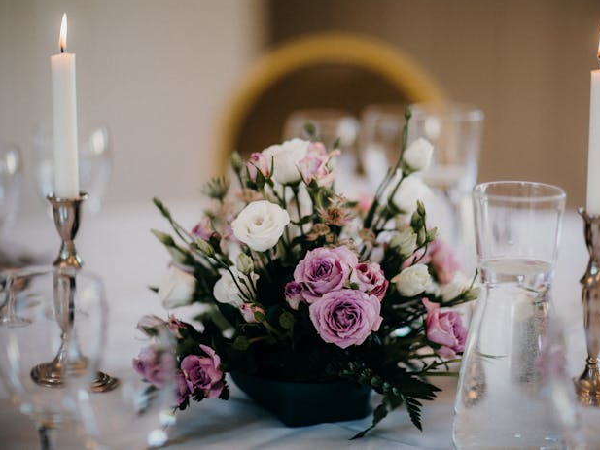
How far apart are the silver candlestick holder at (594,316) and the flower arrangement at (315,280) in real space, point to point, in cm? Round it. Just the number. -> 29
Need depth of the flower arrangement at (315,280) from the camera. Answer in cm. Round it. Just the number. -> 120
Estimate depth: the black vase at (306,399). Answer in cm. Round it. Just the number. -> 127
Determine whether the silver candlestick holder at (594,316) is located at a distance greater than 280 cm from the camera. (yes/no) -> no
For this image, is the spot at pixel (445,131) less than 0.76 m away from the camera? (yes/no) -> no
